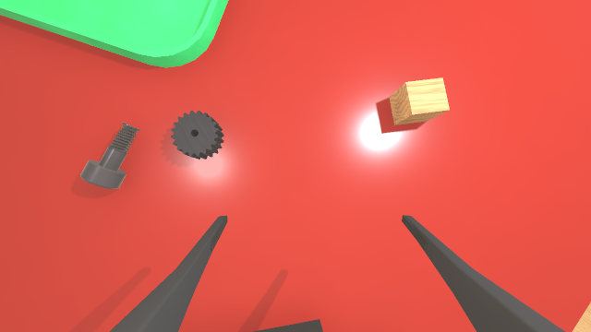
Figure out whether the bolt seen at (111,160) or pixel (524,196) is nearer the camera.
the bolt seen at (111,160)
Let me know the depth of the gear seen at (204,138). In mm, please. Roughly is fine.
226 mm
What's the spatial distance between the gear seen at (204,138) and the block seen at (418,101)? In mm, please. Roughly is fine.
196 mm
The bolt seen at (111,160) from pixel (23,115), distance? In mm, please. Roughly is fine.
113 mm
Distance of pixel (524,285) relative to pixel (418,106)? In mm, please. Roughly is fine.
210 mm
